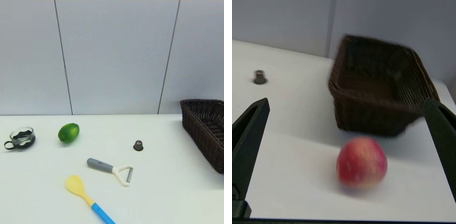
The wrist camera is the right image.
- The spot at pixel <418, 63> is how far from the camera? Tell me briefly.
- Roughly 501 mm from the viewpoint.
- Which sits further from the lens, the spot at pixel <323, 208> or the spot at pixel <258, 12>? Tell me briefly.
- The spot at pixel <258, 12> is deeper.
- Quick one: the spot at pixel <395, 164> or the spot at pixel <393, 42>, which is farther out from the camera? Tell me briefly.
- The farther one is the spot at pixel <393, 42>.
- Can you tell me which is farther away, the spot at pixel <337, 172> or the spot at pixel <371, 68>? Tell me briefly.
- The spot at pixel <371, 68> is more distant.
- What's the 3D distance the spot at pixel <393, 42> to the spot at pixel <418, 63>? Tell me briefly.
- It comes to 151 mm.
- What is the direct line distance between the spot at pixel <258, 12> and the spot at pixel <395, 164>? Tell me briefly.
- approx 575 mm
